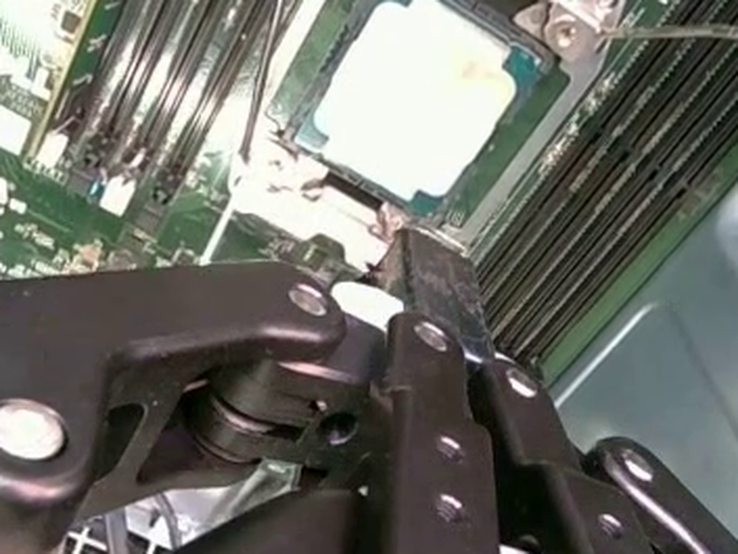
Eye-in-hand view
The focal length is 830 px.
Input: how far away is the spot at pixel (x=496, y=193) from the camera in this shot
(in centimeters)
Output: The depth is 24.1 centimeters.
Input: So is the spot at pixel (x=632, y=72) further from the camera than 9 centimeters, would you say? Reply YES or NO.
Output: YES
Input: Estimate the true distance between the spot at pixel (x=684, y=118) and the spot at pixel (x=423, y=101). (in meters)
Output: My estimate is 0.071 meters.
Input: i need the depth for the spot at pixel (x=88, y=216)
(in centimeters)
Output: Roughly 25.0 centimeters from the viewpoint.
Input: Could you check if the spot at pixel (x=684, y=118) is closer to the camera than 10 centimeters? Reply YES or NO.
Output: NO
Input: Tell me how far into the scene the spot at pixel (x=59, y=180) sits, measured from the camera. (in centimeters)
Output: 24.5 centimeters from the camera.
